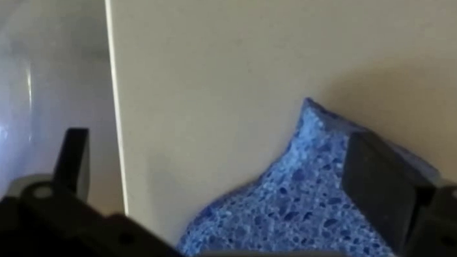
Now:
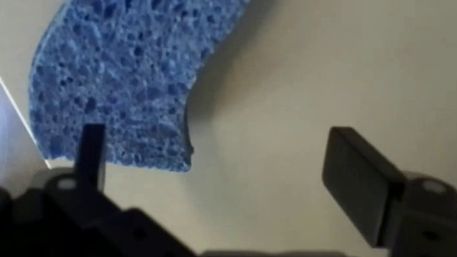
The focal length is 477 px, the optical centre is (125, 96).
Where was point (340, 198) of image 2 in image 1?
on the gripper
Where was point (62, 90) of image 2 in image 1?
out of view
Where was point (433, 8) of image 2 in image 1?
out of view
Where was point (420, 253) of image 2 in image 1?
on the gripper
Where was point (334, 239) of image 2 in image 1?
out of view
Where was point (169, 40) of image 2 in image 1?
out of view
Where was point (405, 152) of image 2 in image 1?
out of view
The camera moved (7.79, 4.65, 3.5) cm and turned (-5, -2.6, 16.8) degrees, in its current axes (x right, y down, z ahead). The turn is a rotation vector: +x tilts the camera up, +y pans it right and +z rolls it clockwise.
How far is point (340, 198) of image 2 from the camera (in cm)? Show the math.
Match in image 1: it moves with the camera, so can't triangulate
Depth by eye ≈ 15.2 cm
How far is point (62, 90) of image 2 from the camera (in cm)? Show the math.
Match in image 1: out of view, so can't triangulate
Depth by eye ≈ 17.9 cm
